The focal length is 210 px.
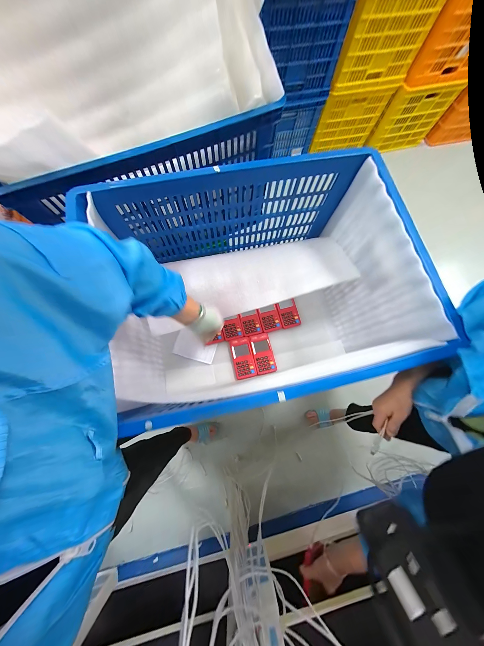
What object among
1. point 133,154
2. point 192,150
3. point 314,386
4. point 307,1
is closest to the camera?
point 314,386

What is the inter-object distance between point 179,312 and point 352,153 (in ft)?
1.72

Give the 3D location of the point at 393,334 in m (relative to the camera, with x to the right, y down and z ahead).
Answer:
(0.370, 0.028, 0.519)

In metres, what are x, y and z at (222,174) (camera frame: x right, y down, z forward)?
(-0.041, -0.317, 0.455)

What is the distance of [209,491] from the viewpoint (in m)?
1.10

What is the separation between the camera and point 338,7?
3.230 feet

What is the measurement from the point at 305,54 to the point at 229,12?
108.3 centimetres

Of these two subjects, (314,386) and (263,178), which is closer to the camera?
(314,386)

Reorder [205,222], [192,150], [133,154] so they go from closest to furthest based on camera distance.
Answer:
[133,154]
[192,150]
[205,222]

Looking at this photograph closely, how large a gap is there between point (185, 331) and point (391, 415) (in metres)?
0.62

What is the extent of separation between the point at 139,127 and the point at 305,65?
117.2 centimetres

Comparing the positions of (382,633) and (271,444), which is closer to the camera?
(382,633)

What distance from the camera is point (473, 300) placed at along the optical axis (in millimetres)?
364

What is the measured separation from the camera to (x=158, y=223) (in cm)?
56.4

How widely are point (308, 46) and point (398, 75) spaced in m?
0.65

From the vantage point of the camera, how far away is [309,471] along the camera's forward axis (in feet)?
3.57

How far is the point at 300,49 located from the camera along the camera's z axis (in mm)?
1057

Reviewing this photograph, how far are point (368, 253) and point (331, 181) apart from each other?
205 millimetres

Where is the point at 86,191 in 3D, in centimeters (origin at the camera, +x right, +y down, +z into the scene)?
(-30.2, -25.5, 41.4)

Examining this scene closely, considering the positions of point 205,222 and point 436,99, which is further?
point 436,99

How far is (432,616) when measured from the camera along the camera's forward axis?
0.16 metres

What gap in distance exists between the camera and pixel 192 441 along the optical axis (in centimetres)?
110.2

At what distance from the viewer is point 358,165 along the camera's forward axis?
504 millimetres
